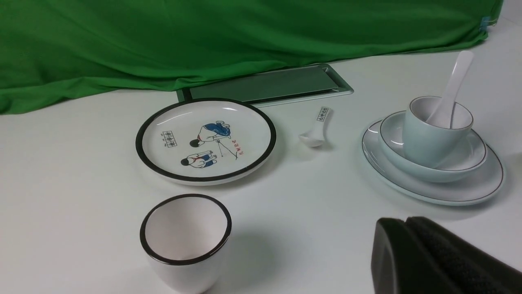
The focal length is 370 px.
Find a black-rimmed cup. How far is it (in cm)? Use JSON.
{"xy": [185, 237], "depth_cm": 36.1}
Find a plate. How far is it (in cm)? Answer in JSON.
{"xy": [469, 194], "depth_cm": 44.9}
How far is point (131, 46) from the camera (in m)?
0.610
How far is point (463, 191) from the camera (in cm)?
45.3
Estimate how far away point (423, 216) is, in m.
0.434
